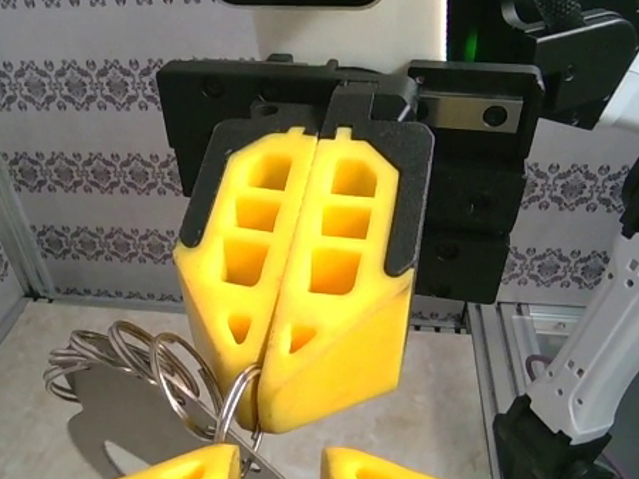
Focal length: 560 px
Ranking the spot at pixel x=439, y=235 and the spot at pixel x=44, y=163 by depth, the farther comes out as the spot at pixel x=44, y=163.
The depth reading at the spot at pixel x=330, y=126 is 13 centimeters.
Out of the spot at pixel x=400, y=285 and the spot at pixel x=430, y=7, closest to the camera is the spot at pixel x=400, y=285.
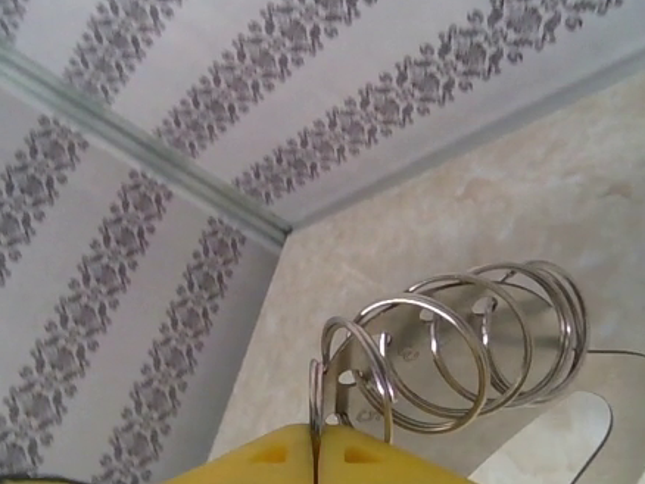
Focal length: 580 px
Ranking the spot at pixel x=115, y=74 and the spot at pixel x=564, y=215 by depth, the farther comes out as the spot at pixel x=115, y=74.
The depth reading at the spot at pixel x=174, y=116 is 77 centimeters.
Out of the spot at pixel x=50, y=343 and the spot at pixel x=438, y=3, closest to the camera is the spot at pixel x=438, y=3.
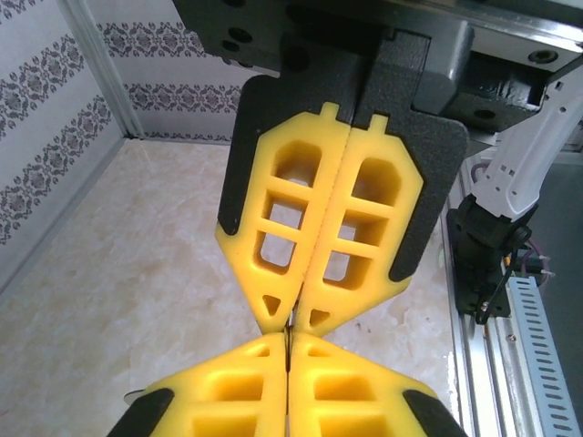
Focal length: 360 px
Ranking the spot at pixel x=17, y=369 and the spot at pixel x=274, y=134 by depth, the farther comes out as the spot at pixel x=17, y=369.
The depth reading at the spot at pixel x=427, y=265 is 57 centimeters.
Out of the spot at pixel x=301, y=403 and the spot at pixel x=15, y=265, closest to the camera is the spot at pixel x=301, y=403.
